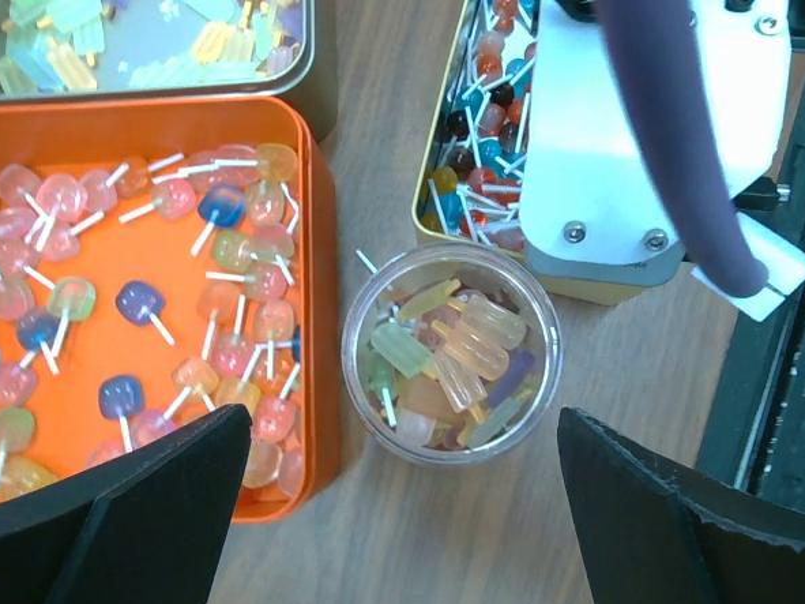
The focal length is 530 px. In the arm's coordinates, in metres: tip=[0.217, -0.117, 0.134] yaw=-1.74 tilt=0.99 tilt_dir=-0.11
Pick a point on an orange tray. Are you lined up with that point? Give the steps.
Orange tray: pixel (74, 139)
Spot straight below the gripper: (421, 415)
Error right in the image ≈ -0.178 m
Error up in the image ≈ 0.134 m
Image right, in the arm's axes = (cos(yaw), sin(yaw)) = (cos(-1.74), sin(-1.74)) = (-0.168, -0.986)
Image up, in the arm's axes = (-sin(yaw), cos(yaw)) = (0.986, -0.168)
Move = error right * image right + error up * image up = -0.178 * (-0.168, -0.986) + 0.134 * (0.986, -0.168) = (0.162, 0.153) m
New position = tip + move = (0.217, -0.117) + (0.162, 0.153) = (0.379, 0.036) m
Distance to move = sqrt(0.162^2 + 0.153^2) = 0.223 m
Lined up (within 0.02 m)? 0.223 >= 0.02, so no
